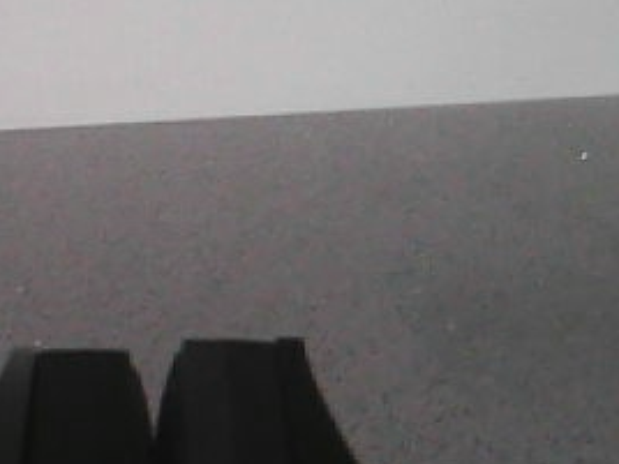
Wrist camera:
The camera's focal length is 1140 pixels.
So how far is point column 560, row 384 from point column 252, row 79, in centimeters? 36.4
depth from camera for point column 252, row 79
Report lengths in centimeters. 73.0
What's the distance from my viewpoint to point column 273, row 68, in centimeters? 72.9
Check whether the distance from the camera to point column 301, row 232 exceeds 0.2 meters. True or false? True.
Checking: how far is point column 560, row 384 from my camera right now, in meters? 0.421
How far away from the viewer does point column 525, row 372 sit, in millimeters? 428
